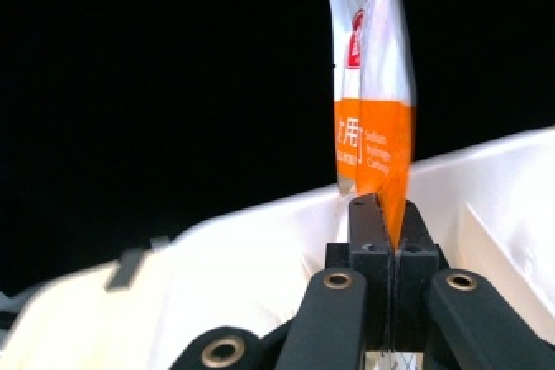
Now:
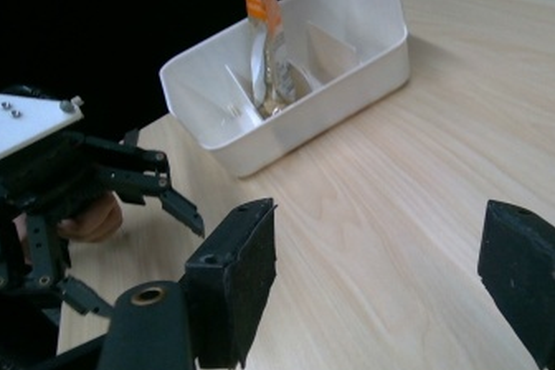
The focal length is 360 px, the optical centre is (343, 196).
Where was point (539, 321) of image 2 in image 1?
on the gripper
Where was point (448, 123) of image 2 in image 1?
out of view
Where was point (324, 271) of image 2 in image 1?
out of view
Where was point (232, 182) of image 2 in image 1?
out of view
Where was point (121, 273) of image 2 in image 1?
out of view
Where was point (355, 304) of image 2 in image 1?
out of view
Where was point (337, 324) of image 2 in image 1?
out of view
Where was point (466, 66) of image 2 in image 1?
out of view
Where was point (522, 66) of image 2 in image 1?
out of view
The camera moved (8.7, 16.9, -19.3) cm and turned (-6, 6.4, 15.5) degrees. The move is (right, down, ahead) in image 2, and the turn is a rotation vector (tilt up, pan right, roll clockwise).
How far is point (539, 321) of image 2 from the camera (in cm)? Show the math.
In image 1: it moves with the camera, so can't triangulate
Depth: about 7.5 cm
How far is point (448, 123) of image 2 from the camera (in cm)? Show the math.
In image 1: out of view, so can't triangulate
Depth: about 32.2 cm
